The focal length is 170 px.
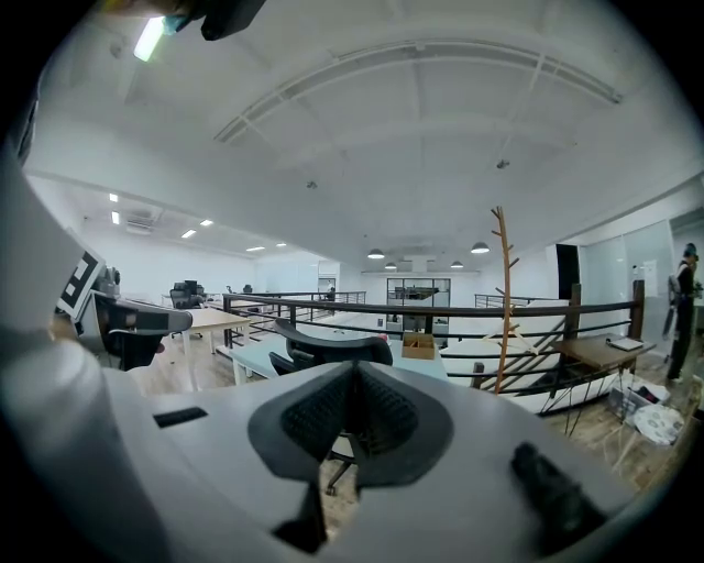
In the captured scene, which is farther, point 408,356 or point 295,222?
point 295,222

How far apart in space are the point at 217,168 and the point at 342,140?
7.126ft

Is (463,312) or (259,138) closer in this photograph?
(463,312)

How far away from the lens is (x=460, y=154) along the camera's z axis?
2.417m

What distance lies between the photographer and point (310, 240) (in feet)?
14.867

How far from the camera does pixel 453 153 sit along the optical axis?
7.978 ft

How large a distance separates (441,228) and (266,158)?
5.621 m

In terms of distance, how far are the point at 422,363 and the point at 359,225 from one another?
562.3 centimetres

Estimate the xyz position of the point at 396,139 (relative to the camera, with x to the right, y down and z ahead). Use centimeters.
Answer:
(72.1, -247.2, 234.3)

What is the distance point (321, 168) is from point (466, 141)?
290.4 centimetres

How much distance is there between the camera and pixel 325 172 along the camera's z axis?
3.275 m

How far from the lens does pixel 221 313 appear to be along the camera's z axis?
2036 millimetres

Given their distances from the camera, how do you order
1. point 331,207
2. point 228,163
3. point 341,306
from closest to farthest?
1. point 341,306
2. point 228,163
3. point 331,207

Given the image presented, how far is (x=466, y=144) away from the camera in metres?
2.151

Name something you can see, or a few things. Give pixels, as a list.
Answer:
- backrest [329,350]

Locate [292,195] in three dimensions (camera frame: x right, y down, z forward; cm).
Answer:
(-148.6, -200.9, 352.4)

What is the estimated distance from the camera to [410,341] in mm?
1033

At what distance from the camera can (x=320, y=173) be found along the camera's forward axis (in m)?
3.311
